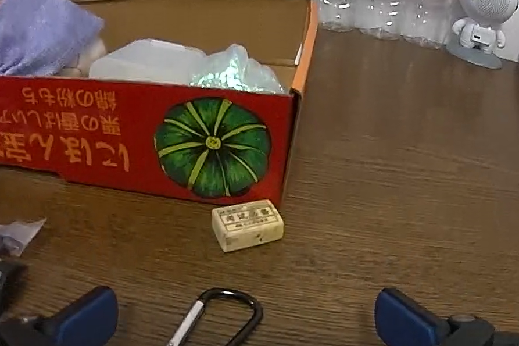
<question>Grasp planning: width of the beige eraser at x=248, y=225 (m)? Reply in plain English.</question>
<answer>A gripper closing on the beige eraser at x=248, y=225 needs an opening of about 0.023 metres.</answer>
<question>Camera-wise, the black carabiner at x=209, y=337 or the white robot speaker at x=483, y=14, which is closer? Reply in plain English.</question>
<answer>Of the black carabiner at x=209, y=337 and the white robot speaker at x=483, y=14, nearest the camera position is the black carabiner.</answer>
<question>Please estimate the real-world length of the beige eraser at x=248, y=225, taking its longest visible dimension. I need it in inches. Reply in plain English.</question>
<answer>Taking its longest dimension, the beige eraser at x=248, y=225 measures about 1.4 inches.</answer>
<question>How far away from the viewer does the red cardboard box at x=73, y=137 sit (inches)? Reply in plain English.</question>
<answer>The red cardboard box at x=73, y=137 is at a depth of 8.8 inches.</answer>
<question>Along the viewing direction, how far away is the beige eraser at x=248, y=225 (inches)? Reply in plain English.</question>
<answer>The range from the camera to the beige eraser at x=248, y=225 is 8.3 inches.</answer>
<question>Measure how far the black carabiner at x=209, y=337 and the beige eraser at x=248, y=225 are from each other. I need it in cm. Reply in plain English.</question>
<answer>Taking depth into account, the black carabiner at x=209, y=337 and the beige eraser at x=248, y=225 are 6.0 centimetres apart.</answer>
